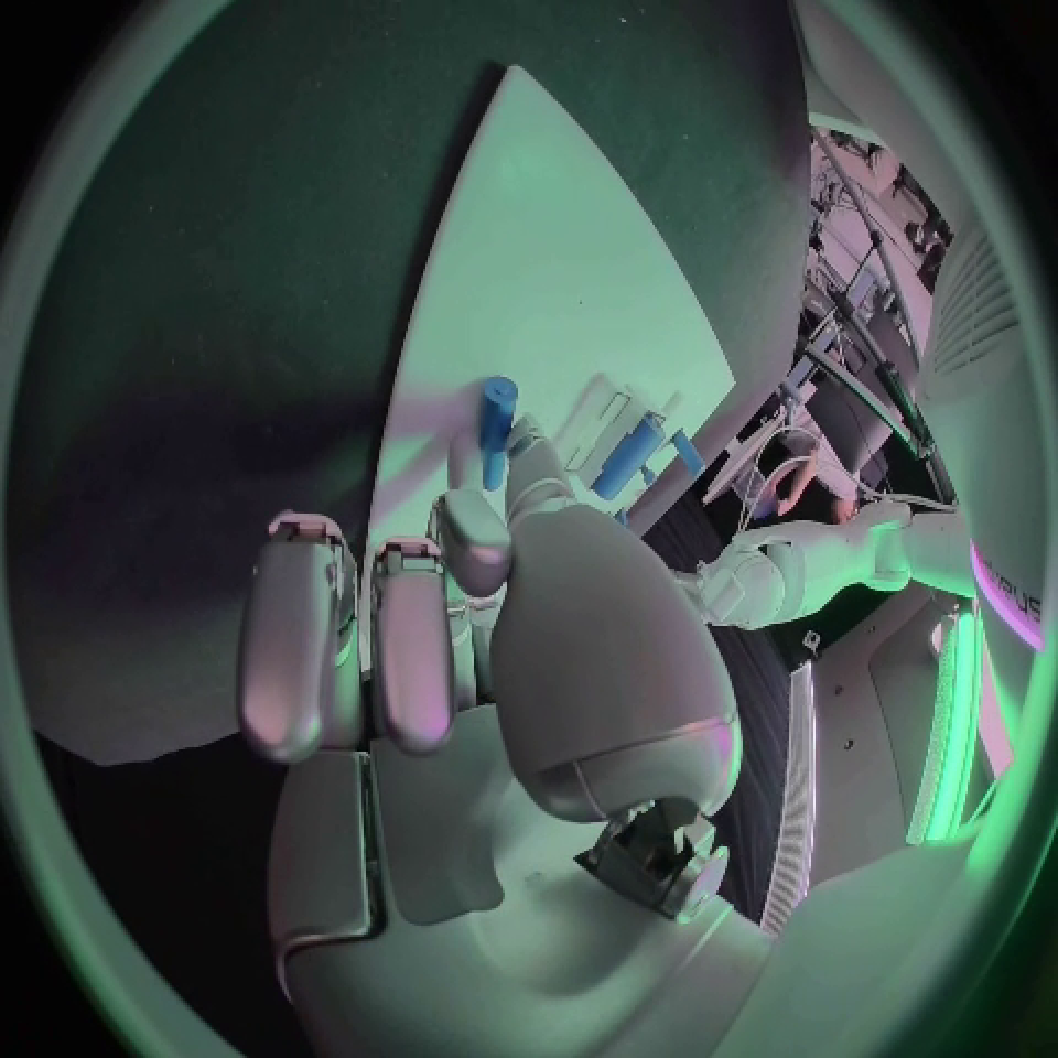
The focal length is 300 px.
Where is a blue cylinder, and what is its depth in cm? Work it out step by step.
Location: (627, 461)
Opposite edges: (597, 494), (657, 423)
Apparent span = √((657 − 597)² + (494 − 423)²) = 93 px
Physical span ≈ 5.8 cm
Depth = focal length × physical span / apparent span = 300 × 5.8 / 93 = 18.7 cm
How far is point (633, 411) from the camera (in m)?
0.169
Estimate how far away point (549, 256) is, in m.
0.087
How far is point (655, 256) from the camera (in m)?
0.108
